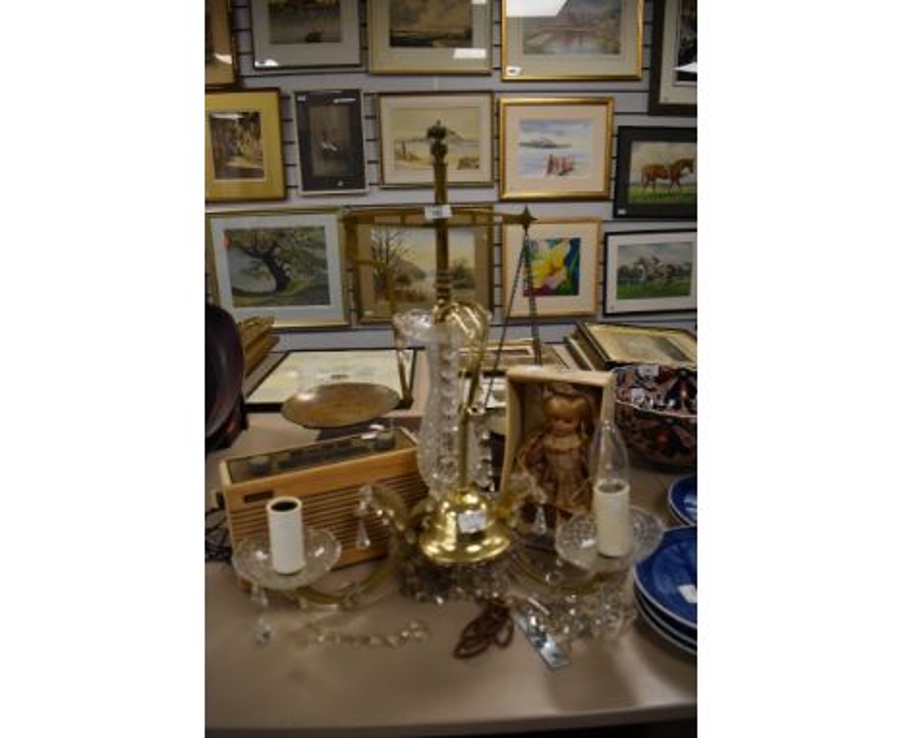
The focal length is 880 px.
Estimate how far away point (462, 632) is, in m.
0.989
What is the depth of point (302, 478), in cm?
107.4
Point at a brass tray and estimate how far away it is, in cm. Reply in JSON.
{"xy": [339, 404], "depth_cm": 161.5}
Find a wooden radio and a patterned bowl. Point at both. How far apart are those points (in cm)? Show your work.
Wooden radio: pixel (323, 485), depth: about 108.4 cm
Patterned bowl: pixel (657, 412), depth: about 130.7 cm
Difference in the image plane: about 47.3 cm
Depth difference = 130.7 - 108.4 = 22.3 cm
Total distance = sqrt(difference in the image plane^2 + depth difference^2) = sqrt(47.3^2 + 22.3^2) = 52.3 cm
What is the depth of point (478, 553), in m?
1.065
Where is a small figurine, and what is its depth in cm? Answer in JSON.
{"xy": [561, 451], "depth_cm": 114.8}
